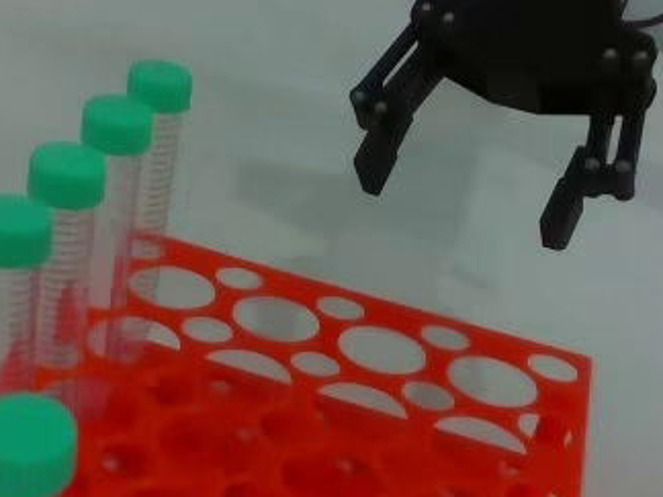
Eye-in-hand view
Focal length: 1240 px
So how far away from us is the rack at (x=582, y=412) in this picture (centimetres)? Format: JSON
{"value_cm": 38.4}

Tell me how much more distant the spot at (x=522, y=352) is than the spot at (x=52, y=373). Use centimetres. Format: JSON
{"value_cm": 5.6}

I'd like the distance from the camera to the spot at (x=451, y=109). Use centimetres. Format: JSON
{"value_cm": 73.0}

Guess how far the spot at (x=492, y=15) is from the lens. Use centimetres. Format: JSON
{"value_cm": 46.5}

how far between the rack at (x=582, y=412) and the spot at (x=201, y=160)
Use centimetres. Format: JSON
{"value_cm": 28.0}

